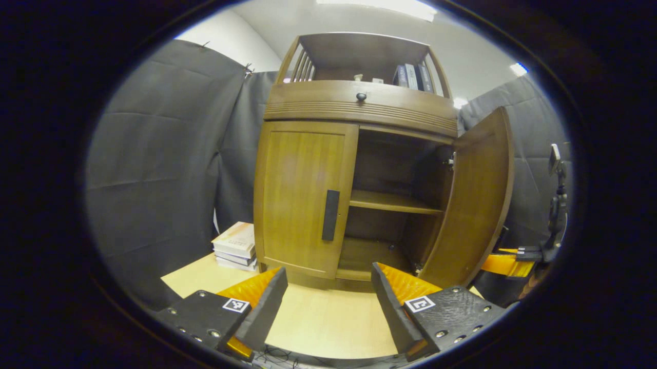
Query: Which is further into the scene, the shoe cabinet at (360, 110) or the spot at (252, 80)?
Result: spot at (252, 80)
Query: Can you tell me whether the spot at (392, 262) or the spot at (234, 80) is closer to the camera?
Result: spot at (392, 262)
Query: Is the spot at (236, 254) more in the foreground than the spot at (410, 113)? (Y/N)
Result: N
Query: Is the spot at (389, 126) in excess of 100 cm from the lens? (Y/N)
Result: N
